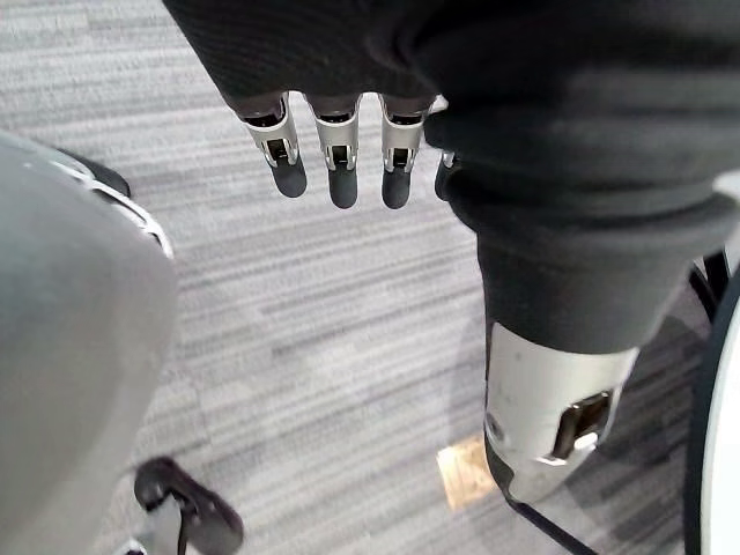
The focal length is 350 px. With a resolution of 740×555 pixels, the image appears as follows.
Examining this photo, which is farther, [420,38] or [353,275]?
[353,275]

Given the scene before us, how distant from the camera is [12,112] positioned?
44.7 centimetres

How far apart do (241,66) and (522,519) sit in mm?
826

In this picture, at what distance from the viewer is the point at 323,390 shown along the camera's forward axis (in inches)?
22.08

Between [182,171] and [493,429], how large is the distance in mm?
557

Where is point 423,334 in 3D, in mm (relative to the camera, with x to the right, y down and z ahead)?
(77, 82, 615)

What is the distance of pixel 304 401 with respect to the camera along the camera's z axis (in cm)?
55.2

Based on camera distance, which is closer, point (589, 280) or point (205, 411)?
point (589, 280)

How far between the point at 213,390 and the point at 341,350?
0.196 m

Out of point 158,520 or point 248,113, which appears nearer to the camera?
point 248,113

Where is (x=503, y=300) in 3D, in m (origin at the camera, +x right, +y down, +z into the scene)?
(0.026, 0.002, 0.073)

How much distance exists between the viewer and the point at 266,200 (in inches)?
21.22

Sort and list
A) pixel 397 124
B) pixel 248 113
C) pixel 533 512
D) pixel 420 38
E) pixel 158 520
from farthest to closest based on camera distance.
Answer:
pixel 533 512 → pixel 158 520 → pixel 397 124 → pixel 248 113 → pixel 420 38

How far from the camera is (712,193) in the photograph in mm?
52

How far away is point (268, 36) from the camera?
0.234 ft

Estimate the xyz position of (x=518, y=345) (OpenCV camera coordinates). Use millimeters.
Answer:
(30, 12, 75)

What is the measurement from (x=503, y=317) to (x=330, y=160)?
12.8cm

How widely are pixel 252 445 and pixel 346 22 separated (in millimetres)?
576

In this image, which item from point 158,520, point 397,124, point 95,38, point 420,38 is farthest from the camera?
point 95,38

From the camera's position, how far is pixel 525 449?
0.287ft

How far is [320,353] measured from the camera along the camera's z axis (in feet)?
1.839

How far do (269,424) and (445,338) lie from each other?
0.324 m

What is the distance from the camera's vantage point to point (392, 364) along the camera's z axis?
59.7cm
